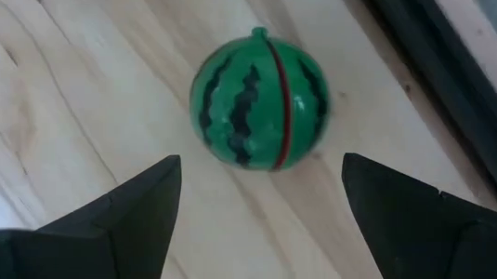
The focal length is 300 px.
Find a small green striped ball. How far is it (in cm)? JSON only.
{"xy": [259, 99], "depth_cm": 12.1}
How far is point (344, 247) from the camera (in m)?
0.176
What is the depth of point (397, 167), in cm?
16.8
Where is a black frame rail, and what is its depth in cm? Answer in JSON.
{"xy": [456, 65], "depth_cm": 14.6}
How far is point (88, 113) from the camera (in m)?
0.183
